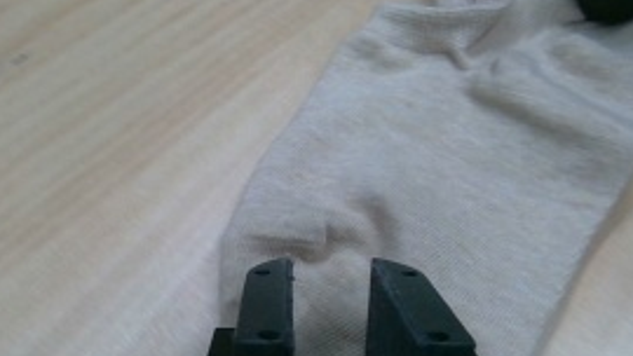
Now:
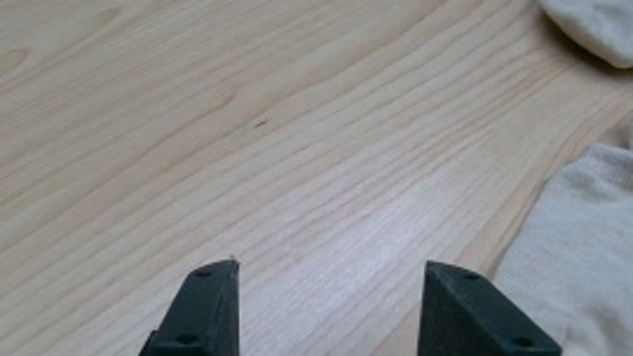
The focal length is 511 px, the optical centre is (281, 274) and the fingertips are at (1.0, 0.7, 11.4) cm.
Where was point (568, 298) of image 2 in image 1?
[337, 191]
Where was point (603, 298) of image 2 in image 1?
[372, 185]
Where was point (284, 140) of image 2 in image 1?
[49, 78]
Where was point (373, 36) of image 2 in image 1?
out of view
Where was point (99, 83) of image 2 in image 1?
out of view
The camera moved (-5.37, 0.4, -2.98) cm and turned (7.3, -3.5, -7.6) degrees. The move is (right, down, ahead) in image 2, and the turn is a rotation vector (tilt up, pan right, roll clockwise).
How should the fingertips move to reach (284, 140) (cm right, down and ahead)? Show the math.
Match in image 1: (49, 78)
Lens distortion: small
With the camera's turn undone = (49, 78) rotated by (-7.3, 3.5, 7.6) degrees = (116, 128)
Disparity in x = 116 − 284 = -168 px
Pixels from centre = 116 − 281 = -165 px
Depth = (focal length × move right − pixels from centre × move ahead) ÷ disparity = (511 × (-5.37) − (-165) × (-2.98)) ÷ (-168) = (-2744.07 − 491.7) ÷ (-168) = -3235.77 ÷ (-168) = 19.3 cm
Right of the camera = (x − centre x) × depth ÷ focal length = (284 − 281) × 19.3 ÷ 511 = 0.1 cm
Down from the camera = (y − centre y) × depth ÷ focal length = (140 − 274) × 19.3 ÷ 511 = -5.1 cm
Offset = (right, down, depth) − fingertips = (0.1, -5.1, 19.3) − (1.0, 0.7, 11.4) = (-0.9, -5.8, 7.9) cm
Between the fingers? no
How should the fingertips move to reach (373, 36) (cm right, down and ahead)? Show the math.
Match in image 1: out of view, so can't triangulate
Depth by eye ≈ 23.7 cm
Right of the camera ≈ 4.3 cm
Down from the camera ≈ -11.2 cm
Offset = (right, down, depth) − fingertips = (4.3, -11.2, 23.7) − (1.0, 0.7, 11.4) = (3.3, -11.9, 12.3) cm
Between the fingers? no
